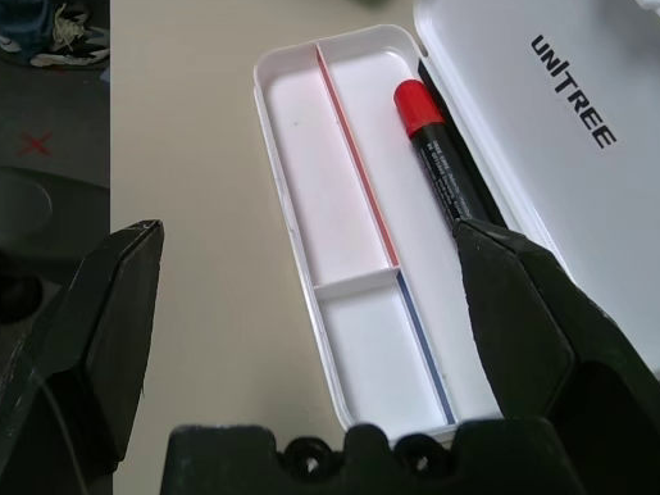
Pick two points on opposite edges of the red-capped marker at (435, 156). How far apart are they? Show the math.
True size ≈ 1.5 cm
Opposite edges: (423, 162), (454, 148)
Apparent size = sqrt((454 - 423)^2 + (162 - 148)^2) = 34 px
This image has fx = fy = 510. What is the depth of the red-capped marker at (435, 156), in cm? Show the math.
Depth = focal length * true size / apparent size = 510 * 1.5 / 34 = 22.5 cm
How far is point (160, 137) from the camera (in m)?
0.266
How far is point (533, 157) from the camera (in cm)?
20.0
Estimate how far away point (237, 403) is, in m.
0.195
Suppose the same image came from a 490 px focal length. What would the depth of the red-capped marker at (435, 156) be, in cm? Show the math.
Depth = focal length * true size / apparent size = 490 * 1.5 / 34 = 21.6 cm
